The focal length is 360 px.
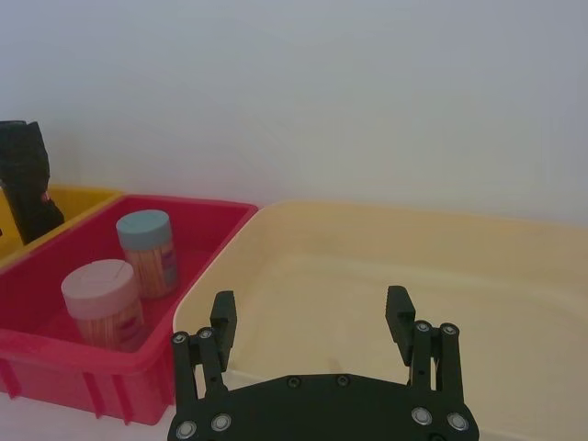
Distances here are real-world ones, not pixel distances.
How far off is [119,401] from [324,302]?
0.197m

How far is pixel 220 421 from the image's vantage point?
9.7 centimetres

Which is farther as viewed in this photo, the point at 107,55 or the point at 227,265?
the point at 107,55

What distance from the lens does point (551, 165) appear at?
33.8 centimetres

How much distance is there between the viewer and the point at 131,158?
47.3 cm

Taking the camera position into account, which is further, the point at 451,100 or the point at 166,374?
the point at 451,100

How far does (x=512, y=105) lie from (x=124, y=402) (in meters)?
0.394

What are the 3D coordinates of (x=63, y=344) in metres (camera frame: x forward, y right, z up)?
(0.229, -0.149, -0.079)

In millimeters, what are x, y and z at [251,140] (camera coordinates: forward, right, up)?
(416, -51, 93)

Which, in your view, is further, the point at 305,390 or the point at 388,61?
the point at 388,61

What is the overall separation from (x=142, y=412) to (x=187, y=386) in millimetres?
159

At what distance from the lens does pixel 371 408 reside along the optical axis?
0.326 feet

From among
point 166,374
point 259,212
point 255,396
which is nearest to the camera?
point 255,396

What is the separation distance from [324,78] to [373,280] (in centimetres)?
21.7

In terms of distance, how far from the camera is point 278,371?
29.5 centimetres

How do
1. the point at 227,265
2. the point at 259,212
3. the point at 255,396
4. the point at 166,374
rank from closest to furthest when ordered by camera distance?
the point at 255,396 → the point at 166,374 → the point at 227,265 → the point at 259,212

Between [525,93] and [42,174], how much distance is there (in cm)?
49.9

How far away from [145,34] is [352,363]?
0.399 m

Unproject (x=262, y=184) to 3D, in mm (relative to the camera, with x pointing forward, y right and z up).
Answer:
(437, -40, 44)

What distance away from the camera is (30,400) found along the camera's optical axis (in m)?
0.271

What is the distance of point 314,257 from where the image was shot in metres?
0.416

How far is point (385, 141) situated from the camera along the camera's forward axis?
37.3 centimetres

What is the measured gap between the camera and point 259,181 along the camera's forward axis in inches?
17.18
